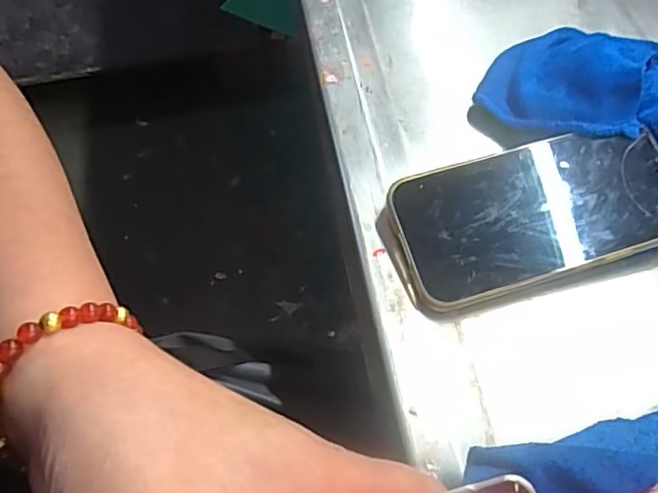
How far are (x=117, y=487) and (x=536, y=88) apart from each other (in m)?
0.317

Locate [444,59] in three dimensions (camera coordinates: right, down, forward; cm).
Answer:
(7.8, -12.7, 40.1)

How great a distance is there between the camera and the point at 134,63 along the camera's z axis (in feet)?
3.943

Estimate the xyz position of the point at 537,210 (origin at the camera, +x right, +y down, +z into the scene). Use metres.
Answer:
(0.113, -0.019, 0.315)

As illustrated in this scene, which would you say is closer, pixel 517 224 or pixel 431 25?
pixel 517 224

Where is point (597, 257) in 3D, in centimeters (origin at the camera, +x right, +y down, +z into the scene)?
(14.1, 0.6, 30.5)

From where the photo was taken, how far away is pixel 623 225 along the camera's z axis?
31.0 cm

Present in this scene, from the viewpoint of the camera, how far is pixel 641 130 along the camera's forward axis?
32.8 centimetres

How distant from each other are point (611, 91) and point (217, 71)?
100.6 centimetres

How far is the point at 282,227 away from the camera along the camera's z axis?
1.166m

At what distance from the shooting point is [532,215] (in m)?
0.314

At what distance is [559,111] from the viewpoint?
0.337 metres

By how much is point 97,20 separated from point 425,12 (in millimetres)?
1026

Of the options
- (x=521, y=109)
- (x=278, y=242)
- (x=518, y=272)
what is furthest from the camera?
(x=278, y=242)

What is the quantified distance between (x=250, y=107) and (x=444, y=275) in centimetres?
99.5

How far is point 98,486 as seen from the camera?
143 millimetres

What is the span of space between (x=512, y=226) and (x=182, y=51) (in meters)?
1.049

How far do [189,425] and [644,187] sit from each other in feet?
0.897

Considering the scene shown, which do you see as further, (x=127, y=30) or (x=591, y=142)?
(x=127, y=30)

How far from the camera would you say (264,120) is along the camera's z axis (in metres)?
1.221

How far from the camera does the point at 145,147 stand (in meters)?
1.231

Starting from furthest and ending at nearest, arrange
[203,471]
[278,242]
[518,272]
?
[278,242], [518,272], [203,471]
